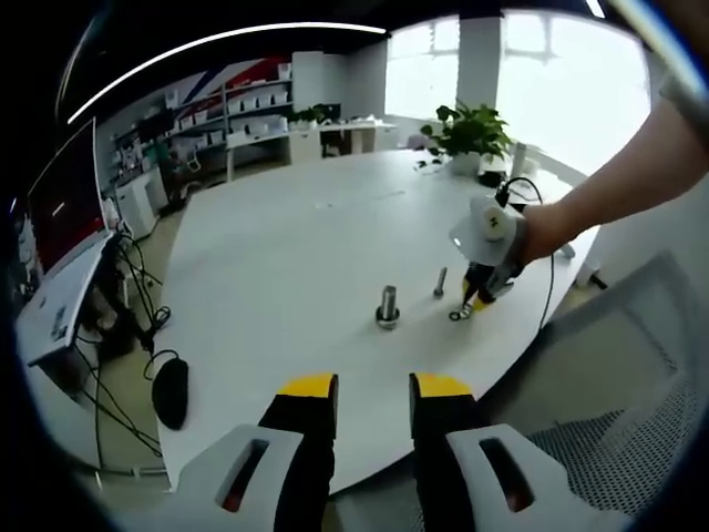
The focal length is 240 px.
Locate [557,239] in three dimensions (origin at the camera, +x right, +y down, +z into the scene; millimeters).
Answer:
(220, -36, 210)

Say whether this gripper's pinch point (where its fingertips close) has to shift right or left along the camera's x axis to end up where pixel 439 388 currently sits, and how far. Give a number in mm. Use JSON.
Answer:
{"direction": "right", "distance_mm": 33}

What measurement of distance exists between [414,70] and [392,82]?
0.595 metres

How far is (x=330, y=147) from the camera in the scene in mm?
3709

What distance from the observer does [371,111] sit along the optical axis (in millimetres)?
3941

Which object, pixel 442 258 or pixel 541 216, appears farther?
pixel 442 258

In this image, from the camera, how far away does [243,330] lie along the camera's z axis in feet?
1.045

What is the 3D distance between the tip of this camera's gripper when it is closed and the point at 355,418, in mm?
162

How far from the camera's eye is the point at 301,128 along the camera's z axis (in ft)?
9.319

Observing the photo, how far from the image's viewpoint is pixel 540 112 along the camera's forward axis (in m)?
1.517

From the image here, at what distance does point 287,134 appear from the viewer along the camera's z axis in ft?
8.106

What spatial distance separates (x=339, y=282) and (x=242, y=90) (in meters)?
5.675

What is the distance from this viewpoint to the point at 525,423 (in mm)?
204

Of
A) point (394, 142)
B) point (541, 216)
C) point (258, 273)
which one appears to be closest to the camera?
point (541, 216)

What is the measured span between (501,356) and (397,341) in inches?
6.27

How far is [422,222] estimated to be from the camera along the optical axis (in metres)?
0.587

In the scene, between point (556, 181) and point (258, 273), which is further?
point (556, 181)

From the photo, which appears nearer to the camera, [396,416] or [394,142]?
[396,416]

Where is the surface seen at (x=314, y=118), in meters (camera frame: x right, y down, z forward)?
(-0.824, -2.206, 2.813)

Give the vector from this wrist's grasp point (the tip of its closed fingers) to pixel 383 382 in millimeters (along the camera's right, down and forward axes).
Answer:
(19, 89, 145)

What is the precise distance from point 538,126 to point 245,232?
8.908ft

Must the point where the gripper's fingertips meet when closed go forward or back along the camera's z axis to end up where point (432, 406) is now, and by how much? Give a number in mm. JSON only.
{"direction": "back", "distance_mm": 45}

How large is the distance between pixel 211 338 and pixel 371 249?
35.1cm

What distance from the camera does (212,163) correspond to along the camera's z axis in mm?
3911

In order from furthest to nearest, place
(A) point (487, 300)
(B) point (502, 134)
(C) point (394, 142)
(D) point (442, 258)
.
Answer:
(C) point (394, 142)
(B) point (502, 134)
(D) point (442, 258)
(A) point (487, 300)

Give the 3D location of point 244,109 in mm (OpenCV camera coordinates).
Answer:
(-2755, -3505, 3650)

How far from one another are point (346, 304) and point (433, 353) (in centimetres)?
15.5
